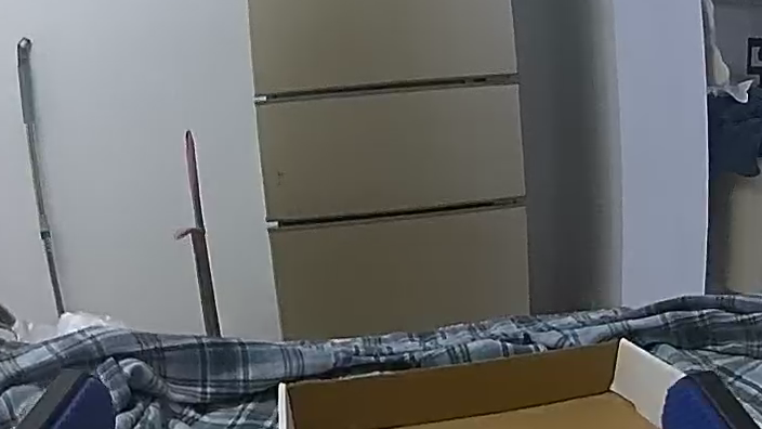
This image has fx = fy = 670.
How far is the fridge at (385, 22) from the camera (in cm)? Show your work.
Physical size ≈ 51.6 cm
Endpoints: (250, 33), (511, 12)
Size in the image = √((511 − 250)² + (33 − 12)²) = 262 px
Depth = focal length × physical size ÷ size in the image = 670 × 51.6 ÷ 262 = 132.0 cm
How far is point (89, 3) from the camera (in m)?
1.656
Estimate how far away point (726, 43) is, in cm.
181.2
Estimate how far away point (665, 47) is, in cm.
140.2
